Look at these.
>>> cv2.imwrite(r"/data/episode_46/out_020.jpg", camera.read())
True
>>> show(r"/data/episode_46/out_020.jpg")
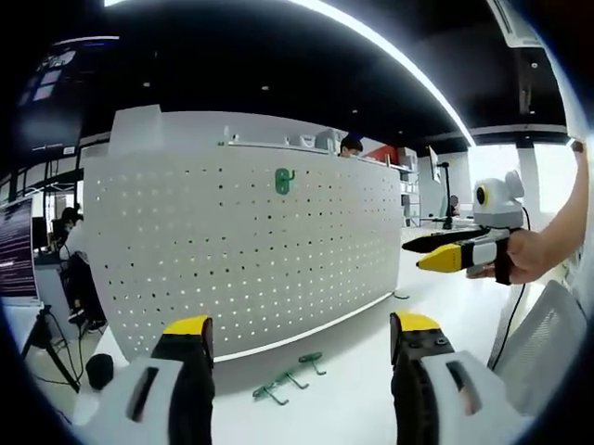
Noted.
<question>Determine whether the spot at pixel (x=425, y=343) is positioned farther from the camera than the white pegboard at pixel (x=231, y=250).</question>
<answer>no</answer>
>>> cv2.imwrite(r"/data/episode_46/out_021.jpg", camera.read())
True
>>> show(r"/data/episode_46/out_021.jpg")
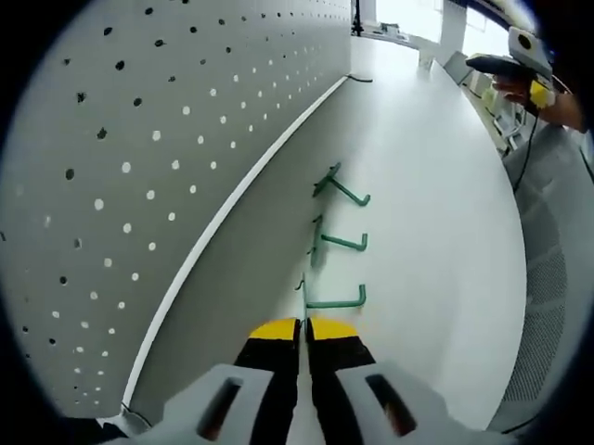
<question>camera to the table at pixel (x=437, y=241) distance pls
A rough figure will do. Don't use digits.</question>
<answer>fourteen centimetres</answer>
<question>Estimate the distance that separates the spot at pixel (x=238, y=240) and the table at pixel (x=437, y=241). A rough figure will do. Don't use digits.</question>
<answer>eighteen centimetres</answer>
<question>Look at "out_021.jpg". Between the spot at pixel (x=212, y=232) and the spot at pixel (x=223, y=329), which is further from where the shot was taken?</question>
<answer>the spot at pixel (x=212, y=232)</answer>
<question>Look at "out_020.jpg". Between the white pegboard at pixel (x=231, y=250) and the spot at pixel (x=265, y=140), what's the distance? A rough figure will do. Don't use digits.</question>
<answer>two hundred eighty-eight centimetres</answer>
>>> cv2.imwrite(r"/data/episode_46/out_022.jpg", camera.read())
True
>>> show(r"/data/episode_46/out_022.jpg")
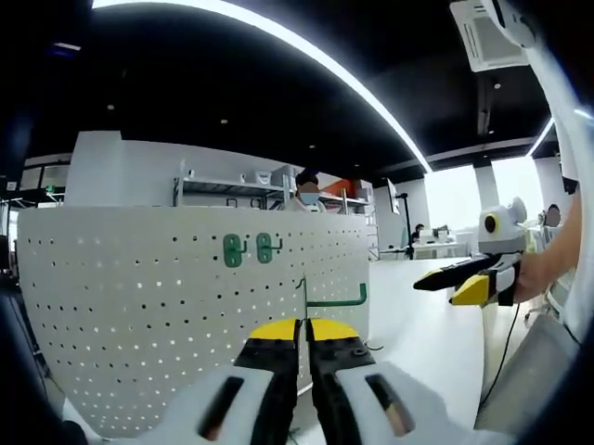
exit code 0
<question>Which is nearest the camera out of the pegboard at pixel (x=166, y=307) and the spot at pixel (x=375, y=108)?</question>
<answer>the pegboard at pixel (x=166, y=307)</answer>
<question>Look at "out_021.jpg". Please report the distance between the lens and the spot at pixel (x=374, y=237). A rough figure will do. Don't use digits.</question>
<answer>fifteen centimetres</answer>
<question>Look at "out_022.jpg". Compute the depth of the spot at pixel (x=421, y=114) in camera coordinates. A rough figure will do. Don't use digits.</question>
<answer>two hundred forty-nine centimetres</answer>
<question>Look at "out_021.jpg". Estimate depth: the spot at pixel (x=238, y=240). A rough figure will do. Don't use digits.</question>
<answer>sixteen centimetres</answer>
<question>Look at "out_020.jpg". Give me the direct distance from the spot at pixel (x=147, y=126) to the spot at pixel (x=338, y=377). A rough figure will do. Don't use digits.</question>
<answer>three hundred eight centimetres</answer>
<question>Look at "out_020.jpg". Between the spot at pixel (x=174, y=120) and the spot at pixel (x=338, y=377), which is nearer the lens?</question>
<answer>the spot at pixel (x=338, y=377)</answer>
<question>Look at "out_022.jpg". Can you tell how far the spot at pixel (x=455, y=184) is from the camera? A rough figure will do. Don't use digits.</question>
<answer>four hundred twenty-five centimetres</answer>
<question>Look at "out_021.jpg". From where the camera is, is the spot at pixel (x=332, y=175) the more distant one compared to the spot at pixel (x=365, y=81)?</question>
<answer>no</answer>
